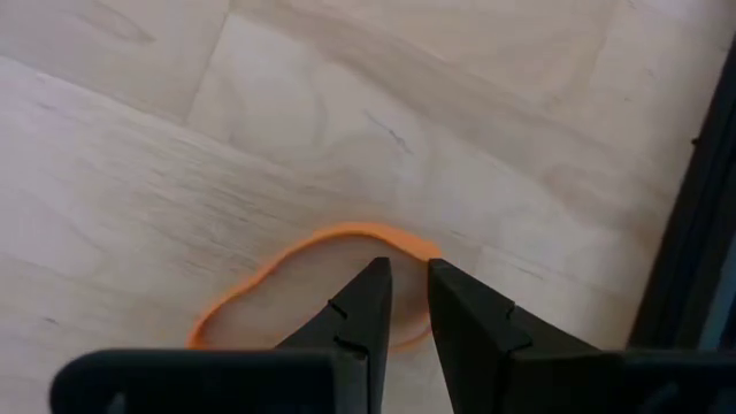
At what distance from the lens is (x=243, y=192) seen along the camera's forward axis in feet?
0.28

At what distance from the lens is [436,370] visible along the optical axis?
0.10 meters

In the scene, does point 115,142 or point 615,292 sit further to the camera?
point 615,292

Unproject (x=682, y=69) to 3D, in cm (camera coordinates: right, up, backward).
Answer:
(8.8, 3.9, -10.4)

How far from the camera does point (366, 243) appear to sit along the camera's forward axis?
0.303 ft

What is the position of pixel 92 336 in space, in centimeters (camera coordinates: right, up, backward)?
(-5.9, -2.7, -7.9)

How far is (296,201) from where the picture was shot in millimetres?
88

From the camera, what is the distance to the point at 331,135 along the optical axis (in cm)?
8.9

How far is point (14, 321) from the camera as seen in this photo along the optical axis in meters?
0.08

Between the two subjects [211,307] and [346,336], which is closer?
[346,336]

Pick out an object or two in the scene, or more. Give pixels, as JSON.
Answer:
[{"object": "orange rubber band", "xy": [301, 273]}]

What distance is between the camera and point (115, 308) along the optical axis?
79 millimetres

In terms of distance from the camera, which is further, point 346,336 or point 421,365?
point 421,365

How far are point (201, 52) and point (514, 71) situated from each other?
0.08m

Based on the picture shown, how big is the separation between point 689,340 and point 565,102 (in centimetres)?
7.2

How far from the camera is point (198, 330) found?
8.2 centimetres

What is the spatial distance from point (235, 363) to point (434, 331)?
0.07m

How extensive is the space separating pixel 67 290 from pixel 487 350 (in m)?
0.09
